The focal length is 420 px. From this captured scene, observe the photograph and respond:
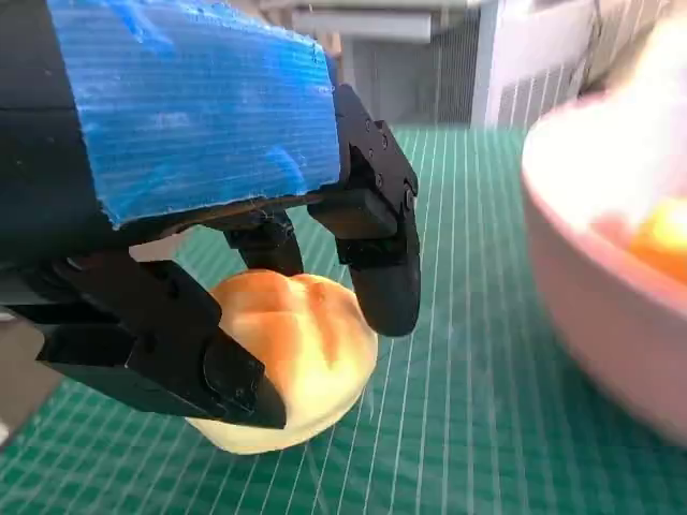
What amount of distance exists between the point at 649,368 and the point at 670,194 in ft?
0.54

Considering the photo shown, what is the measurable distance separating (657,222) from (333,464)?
7.09 inches

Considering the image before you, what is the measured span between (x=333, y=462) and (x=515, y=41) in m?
1.15

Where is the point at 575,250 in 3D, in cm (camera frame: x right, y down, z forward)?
(6.6, -0.3, 11.8)

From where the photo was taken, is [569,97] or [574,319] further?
[569,97]

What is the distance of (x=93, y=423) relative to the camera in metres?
0.20

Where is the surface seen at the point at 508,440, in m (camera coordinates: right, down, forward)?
(0.069, 0.075, 0.173)

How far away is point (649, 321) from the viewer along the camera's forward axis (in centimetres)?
10.3

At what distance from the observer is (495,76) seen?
3.429ft

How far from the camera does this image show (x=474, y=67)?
1.03 metres

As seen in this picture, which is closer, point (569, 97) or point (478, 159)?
point (478, 159)

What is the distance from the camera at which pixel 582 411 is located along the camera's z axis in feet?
0.59

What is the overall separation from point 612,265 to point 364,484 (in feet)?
0.39

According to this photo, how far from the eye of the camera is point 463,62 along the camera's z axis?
3.427 feet

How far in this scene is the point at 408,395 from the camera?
0.639 feet

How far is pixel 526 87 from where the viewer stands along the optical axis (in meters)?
1.16

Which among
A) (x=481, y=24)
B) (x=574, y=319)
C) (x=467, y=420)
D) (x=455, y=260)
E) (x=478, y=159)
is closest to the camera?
(x=574, y=319)

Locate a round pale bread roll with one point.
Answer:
[288, 358]
